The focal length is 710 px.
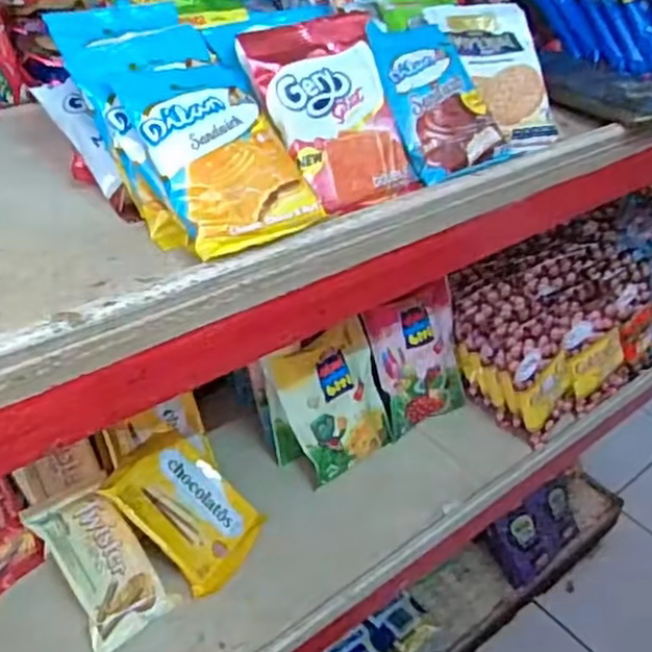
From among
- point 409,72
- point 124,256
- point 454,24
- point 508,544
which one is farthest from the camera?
point 508,544

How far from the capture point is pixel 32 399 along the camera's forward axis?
0.275 meters

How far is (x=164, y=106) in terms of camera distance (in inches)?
12.80

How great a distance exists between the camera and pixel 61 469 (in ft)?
2.063

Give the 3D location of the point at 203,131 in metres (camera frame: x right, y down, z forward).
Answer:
(-0.057, -0.090, 0.326)

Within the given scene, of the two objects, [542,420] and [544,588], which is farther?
[544,588]

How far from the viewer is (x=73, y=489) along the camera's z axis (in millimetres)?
634

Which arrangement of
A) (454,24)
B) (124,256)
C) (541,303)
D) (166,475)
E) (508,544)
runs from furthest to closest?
(508,544), (541,303), (166,475), (454,24), (124,256)

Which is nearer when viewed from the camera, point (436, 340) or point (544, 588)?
point (436, 340)

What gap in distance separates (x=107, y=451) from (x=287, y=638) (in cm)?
23.1

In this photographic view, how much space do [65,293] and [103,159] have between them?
90 millimetres

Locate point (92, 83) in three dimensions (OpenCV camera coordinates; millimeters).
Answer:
(-109, -113, 326)

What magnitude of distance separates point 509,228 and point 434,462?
1.229ft

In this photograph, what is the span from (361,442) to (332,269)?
1.328ft

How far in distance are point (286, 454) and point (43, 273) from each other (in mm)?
463

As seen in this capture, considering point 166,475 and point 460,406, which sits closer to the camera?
point 166,475

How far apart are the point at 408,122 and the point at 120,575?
439 mm

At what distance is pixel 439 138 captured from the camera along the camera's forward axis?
39.8 cm

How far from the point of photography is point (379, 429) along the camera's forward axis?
754mm

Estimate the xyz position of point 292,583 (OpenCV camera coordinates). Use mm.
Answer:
(-31, 232, 636)

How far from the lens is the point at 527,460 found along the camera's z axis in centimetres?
76.5

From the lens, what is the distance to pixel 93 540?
603 mm

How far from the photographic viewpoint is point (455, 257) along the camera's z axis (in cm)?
42.8
